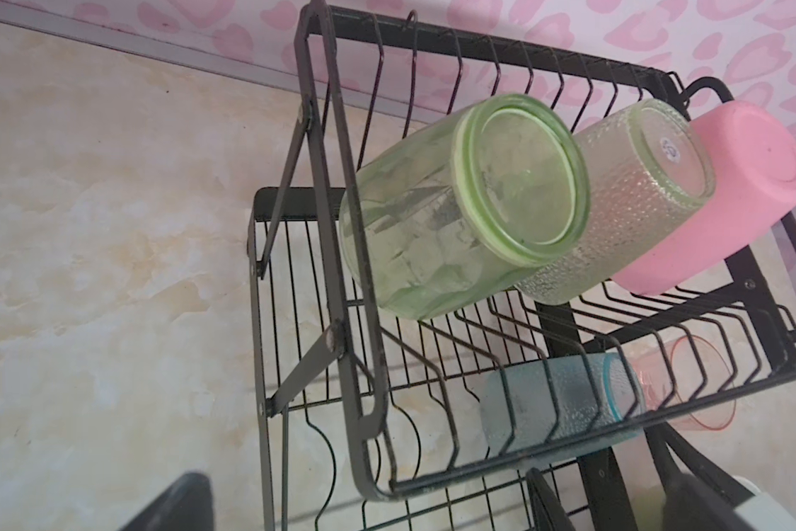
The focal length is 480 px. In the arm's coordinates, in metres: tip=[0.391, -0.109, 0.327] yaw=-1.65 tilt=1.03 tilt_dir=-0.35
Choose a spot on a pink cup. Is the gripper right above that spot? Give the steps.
Pink cup: pixel (759, 163)
Where the gripper would land: (251, 511)
Offset right in the image ≈ 0.182 m
Offset up in the image ≈ 0.137 m
Image right, in the arm's axes = (cos(yaw), sin(yaw)) = (cos(-1.65), sin(-1.65)) = (-0.079, -0.997)
Image up, in the arm's axes = (-sin(yaw), cos(yaw)) = (0.997, -0.079)
Move = offset right × image right + offset up × image up = 0.182 × (-0.079, -0.997) + 0.137 × (0.997, -0.079) = (0.122, -0.192) m
Goal = tip + move = (0.391, -0.109) + (0.122, -0.192) = (0.513, -0.301) m
Length of the move = √(0.122² + (-0.192)²) = 0.227 m
Lined up (within 0.02 m)? 0.227 ≥ 0.02, so no
